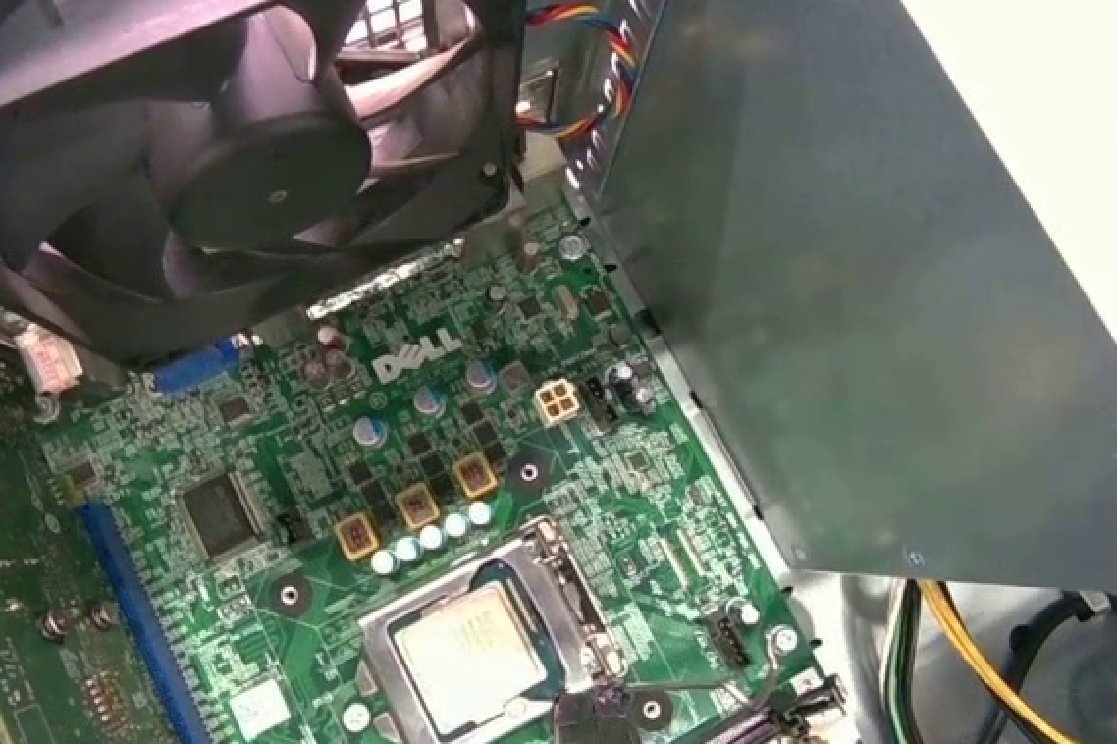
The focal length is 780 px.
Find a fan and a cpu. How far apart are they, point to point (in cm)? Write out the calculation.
Fan: pixel (232, 144), depth ≈ 12.0 cm
Cpu: pixel (468, 660), depth ≈ 21.1 cm
Gap across the image ≈ 11.3 cm
Depth gap = 21.1 − 12.0 = 9.1 cm
Total distance = √(gap across the image² + depth gap²) = √(11.3² + 9.1²) = 14.5 cm
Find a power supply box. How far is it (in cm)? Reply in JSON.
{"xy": [862, 240], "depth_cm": 13.2}
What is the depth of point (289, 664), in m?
0.213
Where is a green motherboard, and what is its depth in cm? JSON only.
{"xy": [269, 519], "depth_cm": 21.9}
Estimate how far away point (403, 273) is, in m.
0.235
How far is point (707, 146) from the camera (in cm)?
16.5
